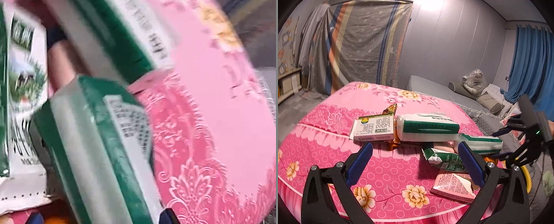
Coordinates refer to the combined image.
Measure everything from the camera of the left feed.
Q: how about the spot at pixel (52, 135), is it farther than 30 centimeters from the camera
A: no
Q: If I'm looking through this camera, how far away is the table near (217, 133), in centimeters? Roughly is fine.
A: 31 centimeters from the camera.
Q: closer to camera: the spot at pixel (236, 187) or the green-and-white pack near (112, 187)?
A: Going with the green-and-white pack near (112, 187).
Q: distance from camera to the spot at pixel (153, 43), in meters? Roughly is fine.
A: I'd say 0.19 meters.
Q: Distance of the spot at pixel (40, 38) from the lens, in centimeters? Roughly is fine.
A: It's 17 centimeters away.
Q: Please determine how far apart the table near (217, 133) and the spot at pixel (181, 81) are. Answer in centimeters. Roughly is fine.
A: Looks like 8 centimeters.
